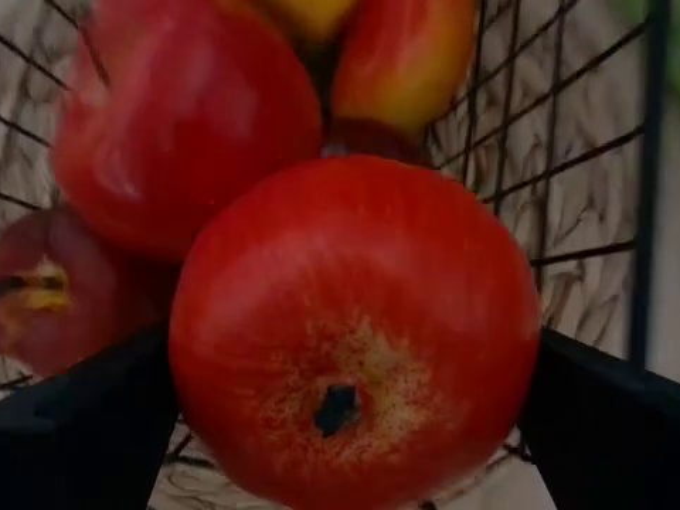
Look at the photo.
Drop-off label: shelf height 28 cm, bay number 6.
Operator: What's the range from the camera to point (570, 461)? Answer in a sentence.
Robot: From the lens, point (570, 461) is about 8.3 cm away.
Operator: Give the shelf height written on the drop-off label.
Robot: The shelf height on the label is 28 cm.
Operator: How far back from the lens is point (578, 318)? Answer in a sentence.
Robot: Measured from the camera, point (578, 318) is 23.3 cm away.
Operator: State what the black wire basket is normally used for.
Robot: Holding or storing items such as fruit
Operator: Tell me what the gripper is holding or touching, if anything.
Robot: The gripper has a large, round red fruit between its dark jaws.
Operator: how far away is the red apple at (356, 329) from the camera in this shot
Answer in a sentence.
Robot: The red apple at (356, 329) has a depth from the camera of 7.3 cm.
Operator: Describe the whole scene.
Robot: A large red fruit sits between two dark gripper jaws, in front of a black wire basket. More red and yellow fruit lies behind it and to the left. A pale woven surface shows through the wires.
